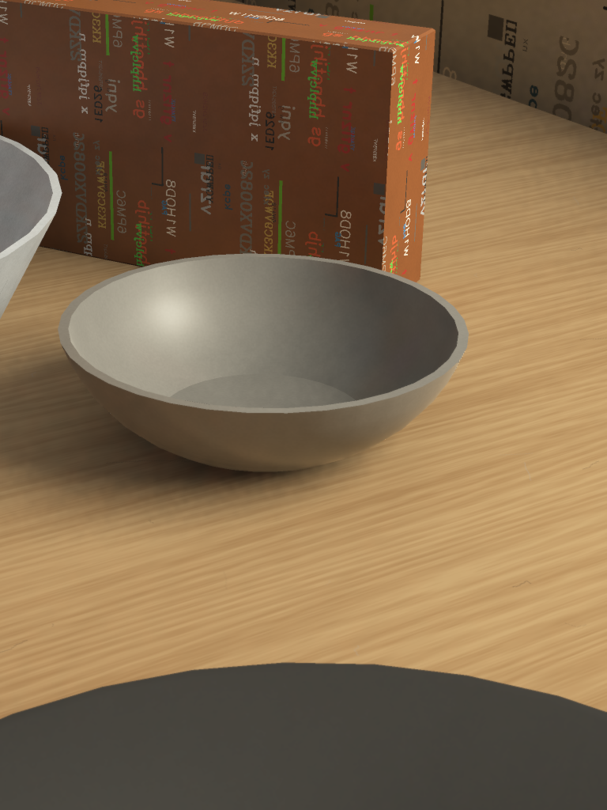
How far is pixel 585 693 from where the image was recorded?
1.214 feet

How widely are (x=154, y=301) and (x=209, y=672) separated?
20.1 centimetres

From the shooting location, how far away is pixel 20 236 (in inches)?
22.01

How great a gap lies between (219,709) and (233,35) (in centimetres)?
29.6

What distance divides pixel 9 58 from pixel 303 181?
125 mm

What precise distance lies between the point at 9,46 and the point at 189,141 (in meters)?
0.080

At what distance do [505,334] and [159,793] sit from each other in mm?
284

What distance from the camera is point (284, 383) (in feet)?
1.672

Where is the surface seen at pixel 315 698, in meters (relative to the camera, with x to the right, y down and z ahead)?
(0.003, 0.060, 0.332)

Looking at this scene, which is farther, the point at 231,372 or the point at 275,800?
the point at 231,372

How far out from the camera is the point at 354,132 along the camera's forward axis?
0.550m

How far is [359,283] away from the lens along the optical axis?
51.8 centimetres

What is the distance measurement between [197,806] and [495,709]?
0.209 ft

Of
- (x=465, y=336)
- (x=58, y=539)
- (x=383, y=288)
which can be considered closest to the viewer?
(x=58, y=539)

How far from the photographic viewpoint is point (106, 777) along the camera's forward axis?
0.314 meters

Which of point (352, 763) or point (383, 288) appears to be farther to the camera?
point (383, 288)

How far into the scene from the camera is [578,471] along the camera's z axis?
1.541ft

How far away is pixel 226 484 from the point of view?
17.97 inches

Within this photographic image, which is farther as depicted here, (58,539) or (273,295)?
(273,295)

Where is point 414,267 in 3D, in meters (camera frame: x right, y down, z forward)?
(0.041, -0.051, 0.597)

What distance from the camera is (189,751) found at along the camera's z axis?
1.055ft

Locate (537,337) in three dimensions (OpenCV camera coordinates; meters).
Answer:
(0.081, -0.023, 0.559)

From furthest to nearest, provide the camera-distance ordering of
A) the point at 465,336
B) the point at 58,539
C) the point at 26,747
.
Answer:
the point at 465,336, the point at 58,539, the point at 26,747
